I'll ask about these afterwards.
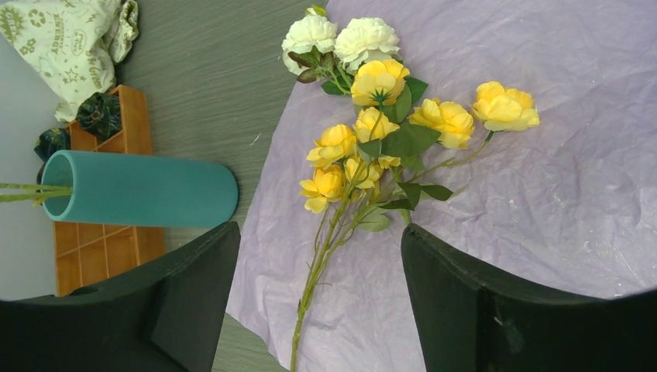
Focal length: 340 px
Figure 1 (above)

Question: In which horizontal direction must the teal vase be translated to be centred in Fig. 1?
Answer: right

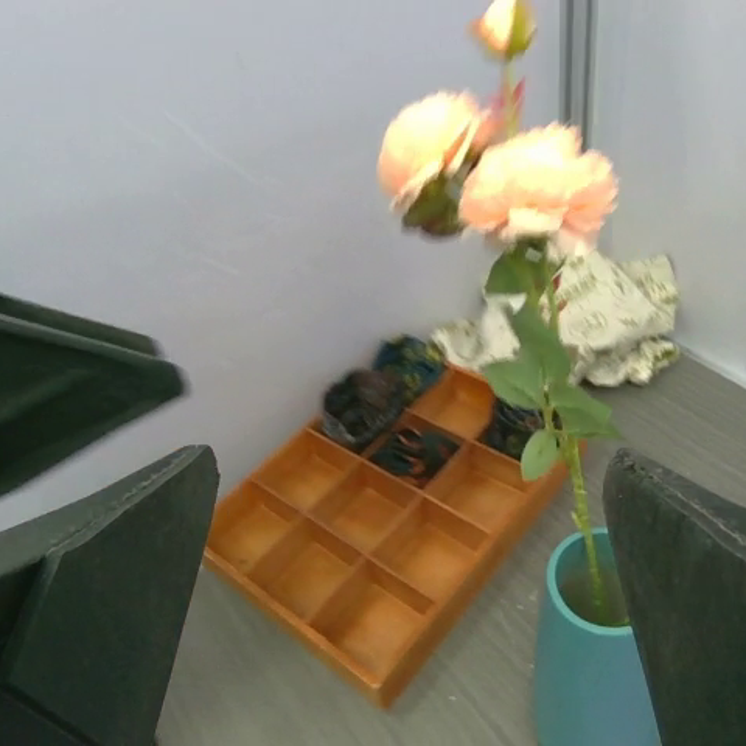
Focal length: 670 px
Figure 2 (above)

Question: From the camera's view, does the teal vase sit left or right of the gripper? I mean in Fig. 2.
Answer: right

